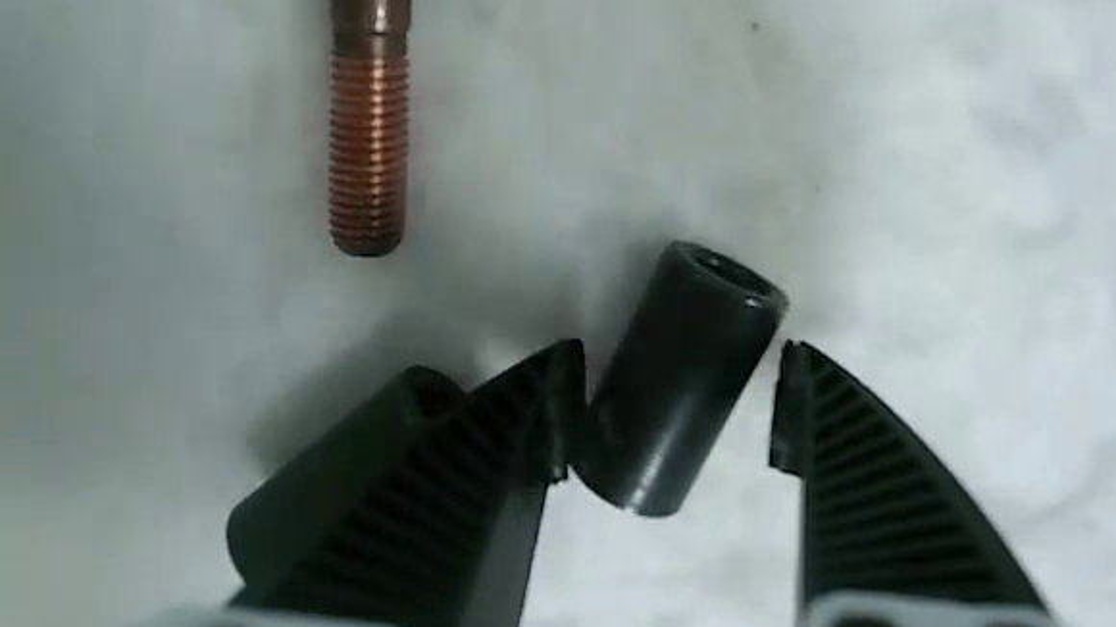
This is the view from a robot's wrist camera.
The copper bolt sits 3.9 inches from the camera.
The span of the black sleeve along its longest direction is 1.4 inches.
The black sleeve measures 0.7 inches across.
The z-distance from the camera to the black sleeve is 4.3 inches.
